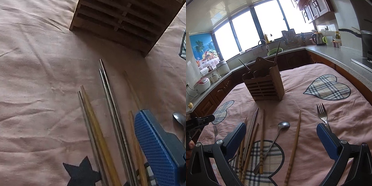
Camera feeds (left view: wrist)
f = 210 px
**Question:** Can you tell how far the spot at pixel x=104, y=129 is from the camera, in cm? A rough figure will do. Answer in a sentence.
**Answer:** The camera sees the spot at pixel x=104, y=129 at a depth of 25 centimetres.

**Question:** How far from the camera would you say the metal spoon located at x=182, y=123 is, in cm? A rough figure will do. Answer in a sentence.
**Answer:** The estimated depth of the metal spoon located at x=182, y=123 from the camera is 30 centimetres.

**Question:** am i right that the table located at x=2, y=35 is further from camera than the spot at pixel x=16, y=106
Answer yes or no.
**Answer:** Yes

